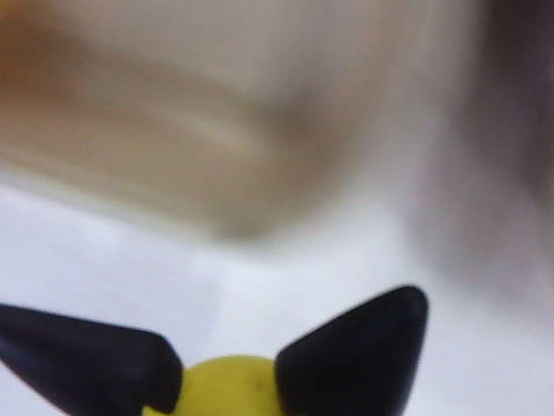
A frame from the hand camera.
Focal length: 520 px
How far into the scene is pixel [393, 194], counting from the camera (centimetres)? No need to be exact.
approx. 15 centimetres

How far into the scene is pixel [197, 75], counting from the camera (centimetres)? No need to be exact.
approx. 15 centimetres

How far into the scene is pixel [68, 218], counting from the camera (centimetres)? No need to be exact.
approx. 16 centimetres

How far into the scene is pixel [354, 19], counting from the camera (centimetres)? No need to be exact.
approx. 14 centimetres

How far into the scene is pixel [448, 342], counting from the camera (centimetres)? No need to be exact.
approx. 16 centimetres

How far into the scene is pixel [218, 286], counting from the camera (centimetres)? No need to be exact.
approx. 17 centimetres

